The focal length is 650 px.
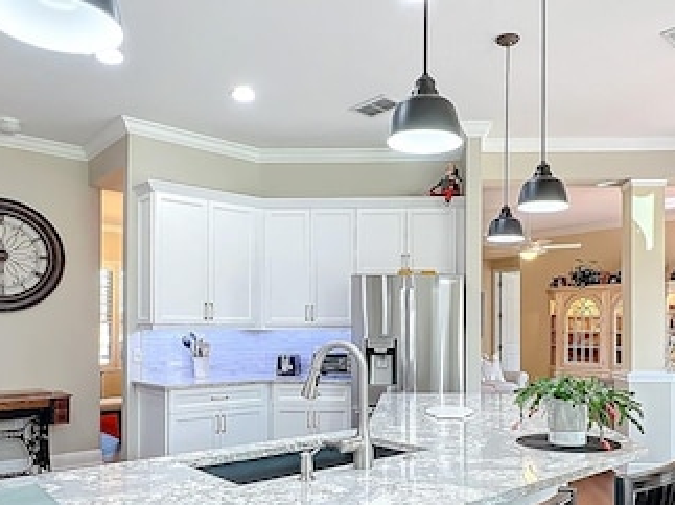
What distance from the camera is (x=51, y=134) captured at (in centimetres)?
595

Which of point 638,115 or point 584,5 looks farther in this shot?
point 638,115

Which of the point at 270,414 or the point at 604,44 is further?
the point at 270,414

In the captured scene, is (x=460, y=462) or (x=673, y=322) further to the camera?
(x=673, y=322)

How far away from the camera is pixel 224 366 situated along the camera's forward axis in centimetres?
590

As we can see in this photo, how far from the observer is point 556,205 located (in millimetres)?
3411

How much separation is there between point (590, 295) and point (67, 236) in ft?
23.2

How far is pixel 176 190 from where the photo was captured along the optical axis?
5.43 m

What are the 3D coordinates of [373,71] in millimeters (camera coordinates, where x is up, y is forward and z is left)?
(1139, 4337, -244)

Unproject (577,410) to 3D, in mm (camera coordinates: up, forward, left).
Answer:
(-559, 2178, -852)

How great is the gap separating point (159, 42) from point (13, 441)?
3.75m

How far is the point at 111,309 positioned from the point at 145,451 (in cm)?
417

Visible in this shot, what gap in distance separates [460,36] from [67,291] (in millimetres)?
4303

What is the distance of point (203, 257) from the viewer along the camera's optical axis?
5570 mm

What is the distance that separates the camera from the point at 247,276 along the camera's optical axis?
19.1ft

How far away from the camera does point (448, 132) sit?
2.32 meters

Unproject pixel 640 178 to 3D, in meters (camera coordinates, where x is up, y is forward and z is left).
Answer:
(0.64, 5.61, -2.67)

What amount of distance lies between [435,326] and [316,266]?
1257 mm

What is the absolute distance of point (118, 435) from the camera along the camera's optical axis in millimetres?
7191

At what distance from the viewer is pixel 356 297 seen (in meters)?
5.39

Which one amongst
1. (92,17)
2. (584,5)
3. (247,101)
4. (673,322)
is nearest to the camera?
(92,17)

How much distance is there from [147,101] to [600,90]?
324 cm

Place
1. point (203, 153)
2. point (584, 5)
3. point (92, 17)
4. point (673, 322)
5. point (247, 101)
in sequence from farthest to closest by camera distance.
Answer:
1. point (673, 322)
2. point (203, 153)
3. point (247, 101)
4. point (584, 5)
5. point (92, 17)
